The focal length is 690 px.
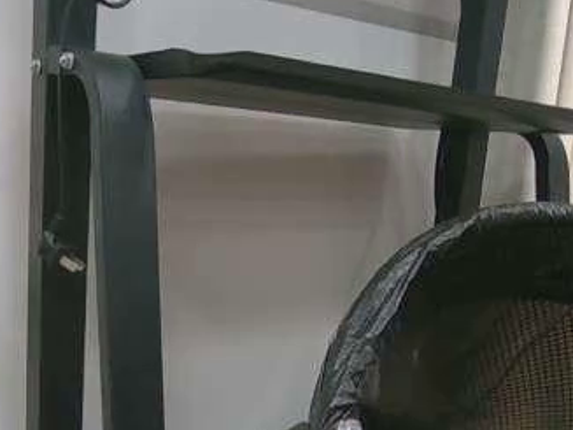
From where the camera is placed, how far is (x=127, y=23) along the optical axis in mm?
739

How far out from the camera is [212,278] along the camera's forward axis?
2.734ft

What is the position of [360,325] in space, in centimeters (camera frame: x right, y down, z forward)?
(2.2, 3.3, 20.1)

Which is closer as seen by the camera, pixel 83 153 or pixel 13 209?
pixel 83 153

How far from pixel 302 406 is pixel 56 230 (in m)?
0.494

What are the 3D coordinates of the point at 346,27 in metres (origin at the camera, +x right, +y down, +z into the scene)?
(0.076, -0.234, 0.897)

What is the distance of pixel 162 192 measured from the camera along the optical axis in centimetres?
78.3

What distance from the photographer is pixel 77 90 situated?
56.4 centimetres

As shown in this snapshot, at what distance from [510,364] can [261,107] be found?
1.625 ft

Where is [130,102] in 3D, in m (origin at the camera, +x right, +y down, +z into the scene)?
(-0.108, -0.077, 0.487)

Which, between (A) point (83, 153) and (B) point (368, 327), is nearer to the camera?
(B) point (368, 327)

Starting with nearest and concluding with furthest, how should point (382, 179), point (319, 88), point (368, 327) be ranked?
point (368, 327), point (319, 88), point (382, 179)

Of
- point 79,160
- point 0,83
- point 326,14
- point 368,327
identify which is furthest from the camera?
point 326,14

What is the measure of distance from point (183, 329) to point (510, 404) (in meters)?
0.582

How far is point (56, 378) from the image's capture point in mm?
593

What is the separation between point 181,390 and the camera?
32.51 inches

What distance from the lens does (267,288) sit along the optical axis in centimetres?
88.1

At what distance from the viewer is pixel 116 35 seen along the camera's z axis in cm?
73.5

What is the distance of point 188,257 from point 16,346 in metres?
0.214

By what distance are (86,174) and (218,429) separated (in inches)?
16.65

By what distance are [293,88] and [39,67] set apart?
213 mm

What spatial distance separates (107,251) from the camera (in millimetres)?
466

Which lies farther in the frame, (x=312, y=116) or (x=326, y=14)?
(x=326, y=14)
